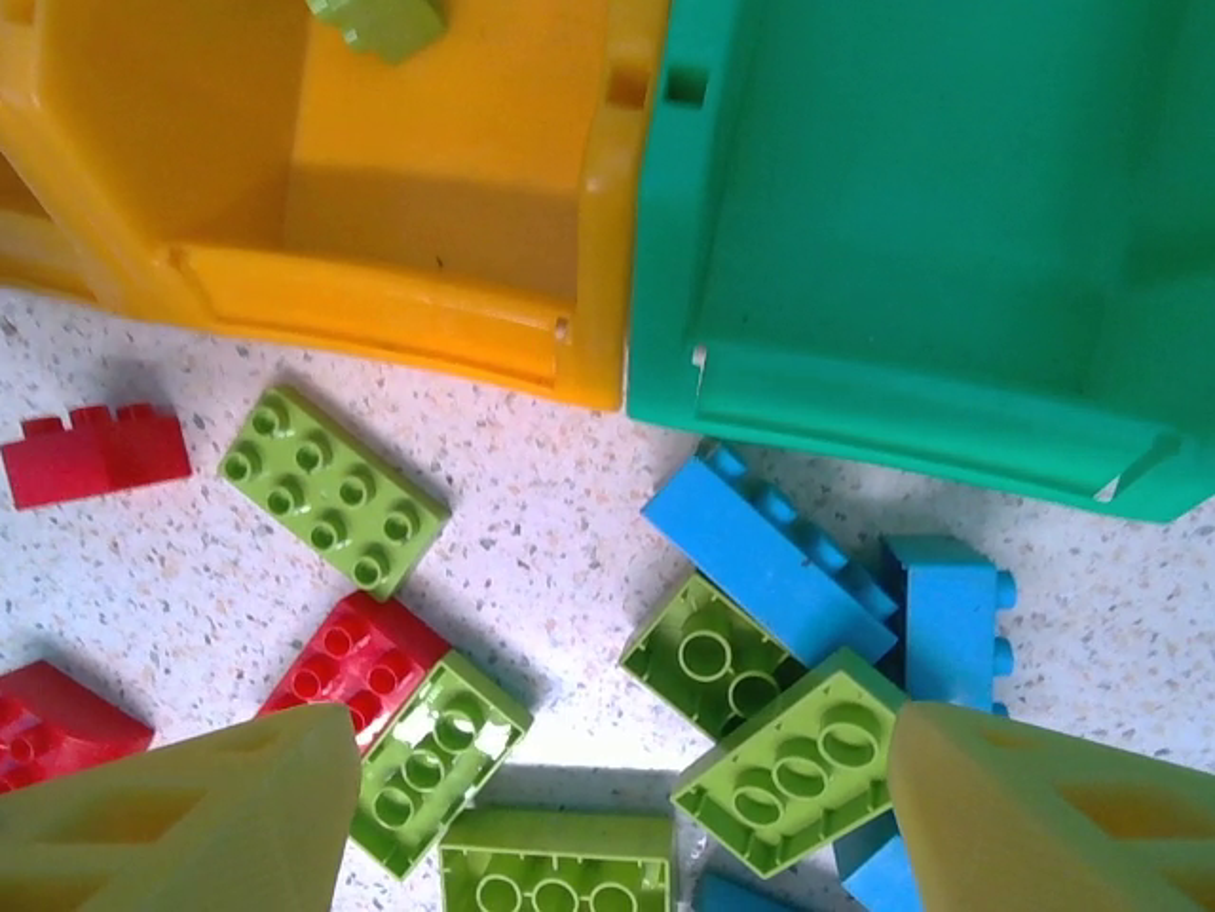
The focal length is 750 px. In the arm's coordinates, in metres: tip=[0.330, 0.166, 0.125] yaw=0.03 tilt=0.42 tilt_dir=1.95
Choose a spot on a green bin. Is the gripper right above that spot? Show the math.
Green bin: pixel (912, 228)
Going straight down, the gripper lands at: (677, 573)
Offset right in the image: about 0.059 m
Offset up in the image: about 0.086 m
Image right, in the arm's axes = (cos(yaw), sin(yaw)) = (cos(0.03), sin(0.03)) = (1.000, 0.030)
Image up, in the arm's axes = (-sin(yaw), cos(yaw)) = (-0.030, 1.000)
Move = offset right * image right + offset up * image up = 0.059 * (1.000, 0.030) + 0.086 * (-0.030, 1.000) = (0.056, 0.088) m
Goal = tip + move = (0.330, 0.166) + (0.056, 0.088) = (0.386, 0.254) m
Distance to move = sqrt(0.056^2 + 0.088^2) = 0.104 m
Lined up (within 0.02 m)? 0.104 >= 0.02, so no
